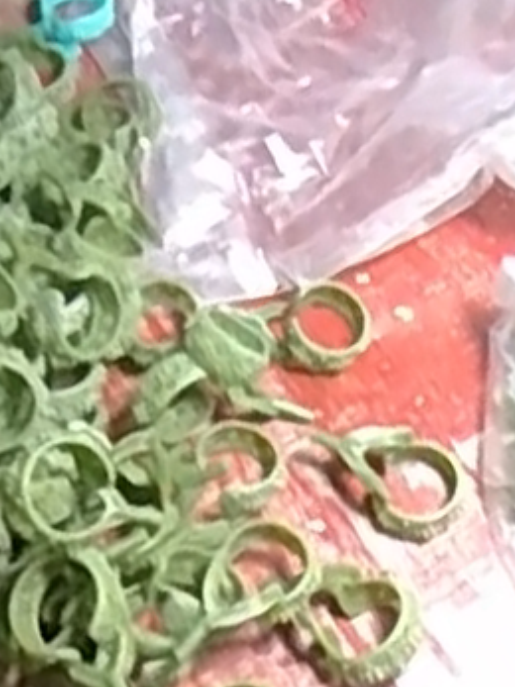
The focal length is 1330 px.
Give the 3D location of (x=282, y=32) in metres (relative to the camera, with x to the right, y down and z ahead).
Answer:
(0.007, -0.096, 0.402)

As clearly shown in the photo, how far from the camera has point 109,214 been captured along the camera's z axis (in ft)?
1.111

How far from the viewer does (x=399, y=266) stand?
1.192 ft

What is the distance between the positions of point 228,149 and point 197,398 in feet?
0.242

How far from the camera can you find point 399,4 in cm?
40.2

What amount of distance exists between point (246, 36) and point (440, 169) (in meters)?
0.094

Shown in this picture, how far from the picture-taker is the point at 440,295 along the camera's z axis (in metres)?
0.359

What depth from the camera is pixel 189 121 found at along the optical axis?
1.234 ft

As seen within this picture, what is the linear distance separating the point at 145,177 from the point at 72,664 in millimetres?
144

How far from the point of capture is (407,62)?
38.4 centimetres

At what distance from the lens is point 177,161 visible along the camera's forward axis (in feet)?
1.225

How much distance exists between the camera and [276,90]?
0.391 m

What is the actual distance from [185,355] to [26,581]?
0.065 meters

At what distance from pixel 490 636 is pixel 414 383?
0.218 ft

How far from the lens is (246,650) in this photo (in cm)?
31.2

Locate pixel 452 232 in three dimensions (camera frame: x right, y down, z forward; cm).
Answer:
(5.4, -3.1, 36.7)

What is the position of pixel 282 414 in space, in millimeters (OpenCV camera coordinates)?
(6, 18, 340)
